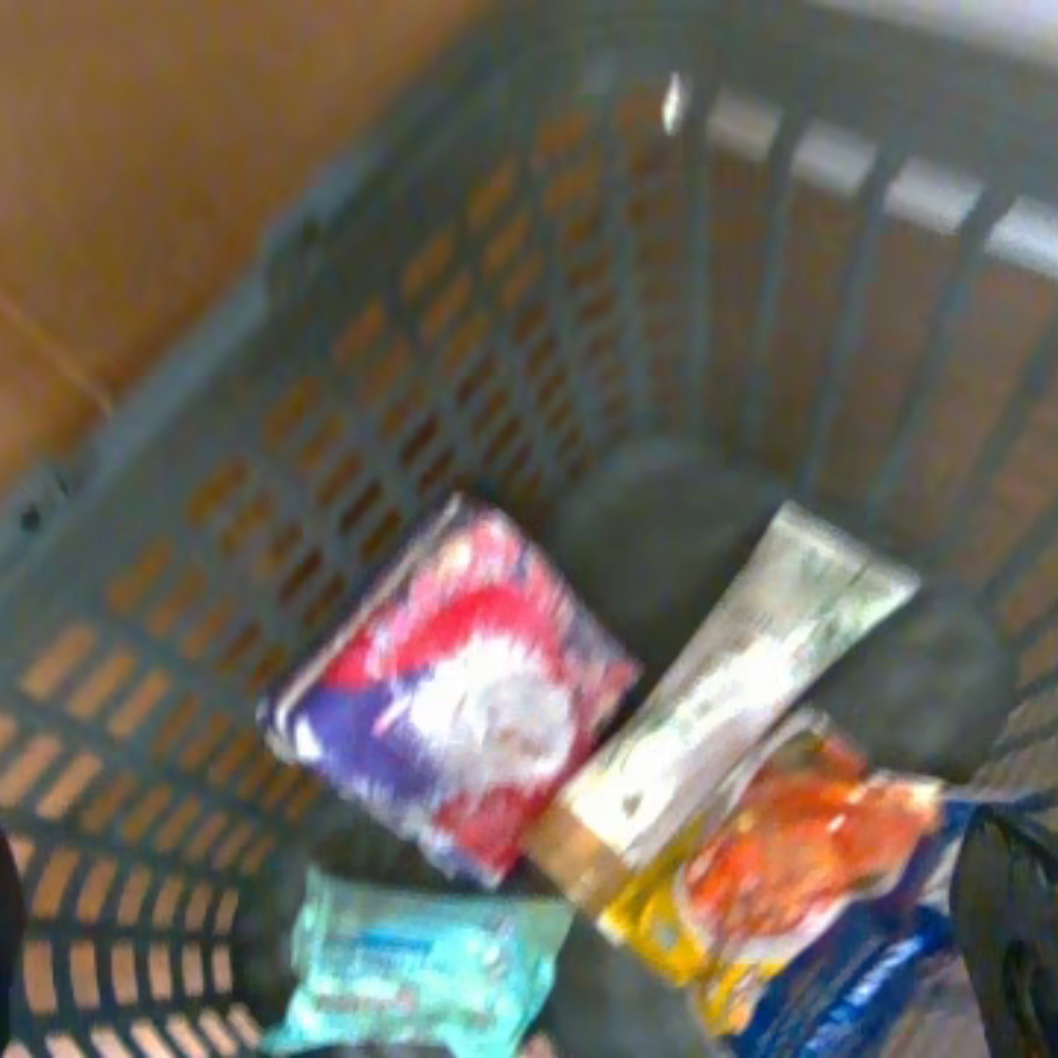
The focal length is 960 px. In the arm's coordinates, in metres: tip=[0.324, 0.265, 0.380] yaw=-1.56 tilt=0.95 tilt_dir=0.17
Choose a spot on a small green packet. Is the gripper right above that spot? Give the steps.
Small green packet: pixel (421, 965)
Going straight down, the gripper lands at: (660, 992)
Error right in the image: about -0.096 m
Error up in the image: about 0.009 m
Image right, in the arm's axes = (cos(yaw), sin(yaw)) = (cos(-1.56), sin(-1.56)) = (0.011, -1.000)
Image up, in the arm's axes = (-sin(yaw), cos(yaw)) = (1.000, 0.011)
Move = error right * image right + error up * image up = -0.096 * (0.011, -1.000) + 0.009 * (1.000, 0.011) = (0.008, 0.096) m
Target = tip + move = (0.324, 0.265) + (0.008, 0.096) = (0.332, 0.361) m
Distance to move = sqrt(0.008^2 + 0.096^2) = 0.096 m
Lined up (within 0.02 m)? 0.096 >= 0.02, so no
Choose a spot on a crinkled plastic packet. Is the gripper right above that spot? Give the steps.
Crinkled plastic packet: pixel (448, 706)
Going straight down, the gripper lands at: (660, 992)
Error right in the image: about -0.072 m
Error up in the image: about 0.100 m
Image right, in the arm's axes = (cos(yaw), sin(yaw)) = (cos(-1.56), sin(-1.56)) = (0.011, -1.000)
Image up, in the arm's axes = (-sin(yaw), cos(yaw)) = (1.000, 0.011)
Move = error right * image right + error up * image up = -0.072 * (0.011, -1.000) + 0.100 * (1.000, 0.011) = (0.099, 0.073) m
Target = tip + move = (0.324, 0.265) + (0.099, 0.073) = (0.423, 0.338) m
Distance to move = sqrt(0.099^2 + 0.073^2) = 0.123 m
Lined up (within 0.02 m)? 0.123 >= 0.02, so no
